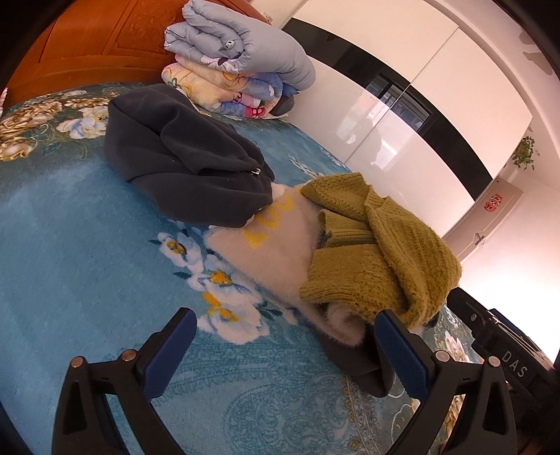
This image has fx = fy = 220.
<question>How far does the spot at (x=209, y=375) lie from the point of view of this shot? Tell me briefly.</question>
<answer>Along the camera's viewing axis, the spot at (x=209, y=375) is 0.151 m out.</answer>
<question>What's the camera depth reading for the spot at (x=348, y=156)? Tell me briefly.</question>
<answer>The spot at (x=348, y=156) sits 1.420 m from the camera.</answer>
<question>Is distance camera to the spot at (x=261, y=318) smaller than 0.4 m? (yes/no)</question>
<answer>Yes</answer>
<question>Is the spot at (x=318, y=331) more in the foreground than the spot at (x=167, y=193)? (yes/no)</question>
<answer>No</answer>
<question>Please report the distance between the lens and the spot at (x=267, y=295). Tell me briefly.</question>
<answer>The spot at (x=267, y=295) lies at roughly 0.249 m from the camera.</answer>
